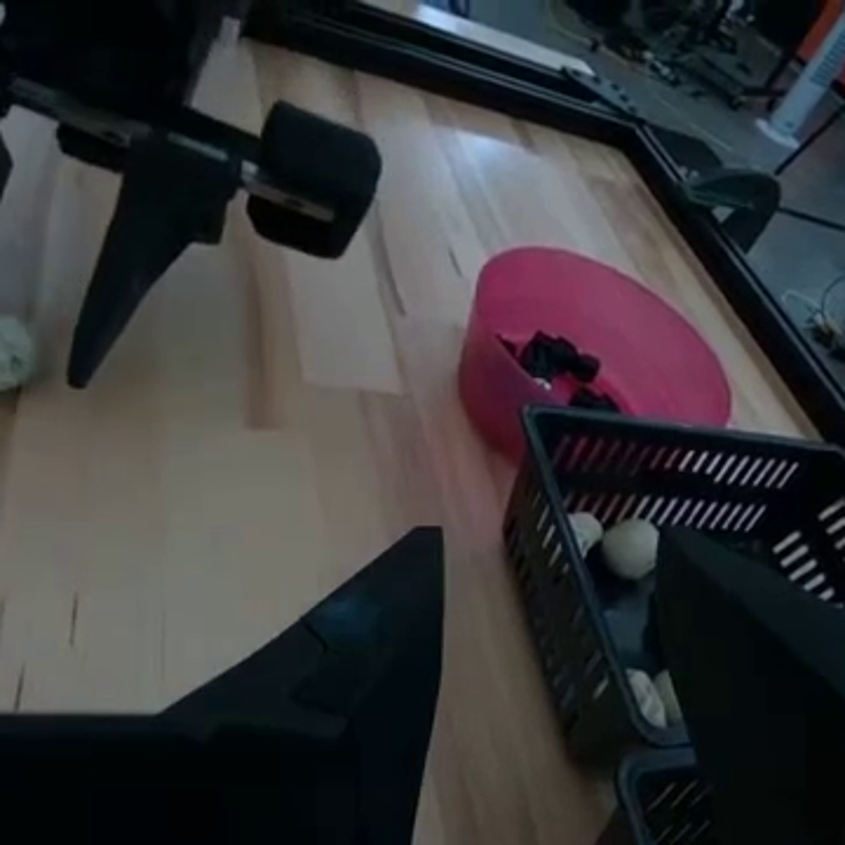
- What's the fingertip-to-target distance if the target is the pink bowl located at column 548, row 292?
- Approximately 26.8 cm.
